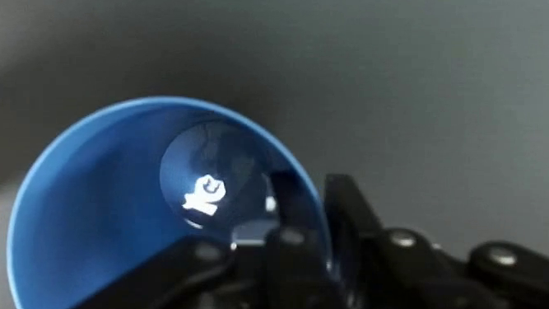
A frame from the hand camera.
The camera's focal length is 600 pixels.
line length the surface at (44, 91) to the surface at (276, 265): 22.9 cm
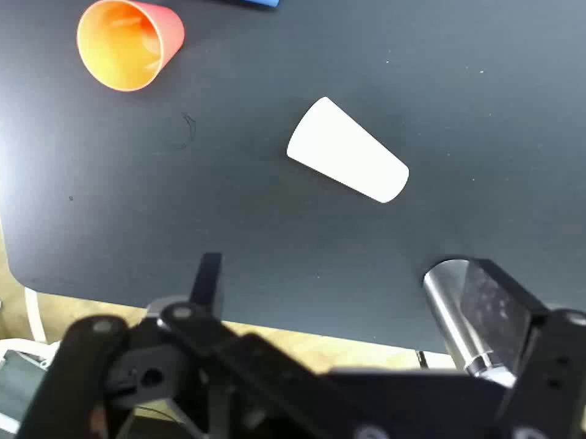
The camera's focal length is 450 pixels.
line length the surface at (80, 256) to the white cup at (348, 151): 49.1 cm
